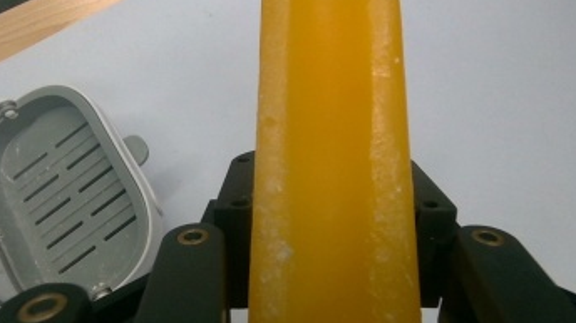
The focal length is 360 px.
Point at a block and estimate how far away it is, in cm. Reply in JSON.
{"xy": [335, 189], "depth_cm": 7.4}
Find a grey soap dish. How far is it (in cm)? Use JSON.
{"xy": [49, 198], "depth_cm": 20.6}
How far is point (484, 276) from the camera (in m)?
0.065
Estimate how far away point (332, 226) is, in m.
0.073
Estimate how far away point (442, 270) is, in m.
0.084
